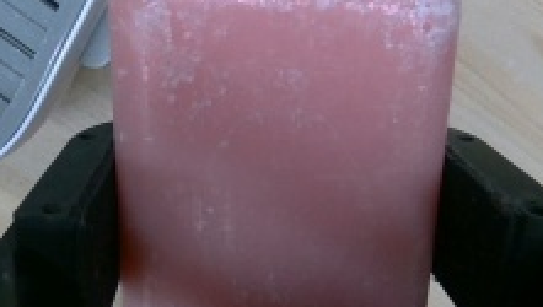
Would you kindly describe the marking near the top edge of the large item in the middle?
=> Whitish, frosty specks
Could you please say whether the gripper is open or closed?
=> Closed on a pink item
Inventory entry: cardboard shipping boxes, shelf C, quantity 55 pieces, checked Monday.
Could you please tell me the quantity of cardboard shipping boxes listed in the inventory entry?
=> The entry lists 55 pieces.
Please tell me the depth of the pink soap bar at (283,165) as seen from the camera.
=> ~80 mm
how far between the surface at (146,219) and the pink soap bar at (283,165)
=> ~23 mm
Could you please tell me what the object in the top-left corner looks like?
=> A grey item with dark slots
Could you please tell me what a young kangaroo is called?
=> A young kangaroo is called a joey.
